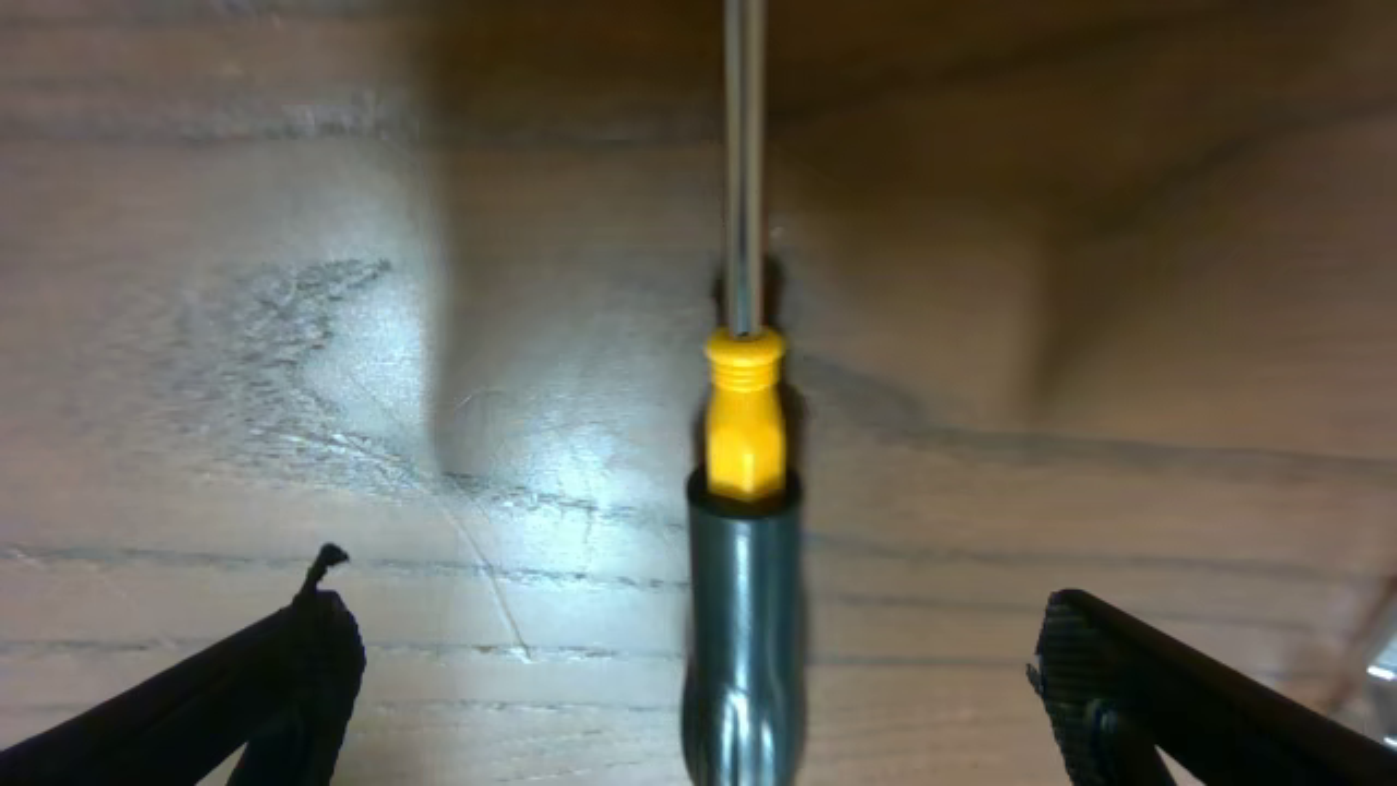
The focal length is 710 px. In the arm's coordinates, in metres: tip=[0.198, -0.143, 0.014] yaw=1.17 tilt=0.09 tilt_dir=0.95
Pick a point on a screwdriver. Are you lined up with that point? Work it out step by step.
Screwdriver: at (745, 688)
Going straight down, the gripper lands at: (682, 572)
Gap right in the image ~ 0.010 m
Gap up in the image ~ -0.022 m
Image right, in the arm's axes = (cos(yaw), sin(yaw)) = (cos(1.17), sin(1.17)) = (0.390, 0.921)
Image up, in the arm's axes = (-sin(yaw), cos(yaw)) = (-0.921, 0.390)
Move = gap right * image right + gap up * image up = 0.010 * (0.390, 0.921) + (-0.022) * (-0.921, 0.390) = (0.024, 0.001) m
Goal = tip + move = (0.198, -0.143) + (0.024, 0.001) = (0.222, -0.142) m
Length of the move = sqrt(0.024**2 + 0.001**2) = 0.024 m
Lined up (within 0.02 m)? 0.024 >= 0.02, so no
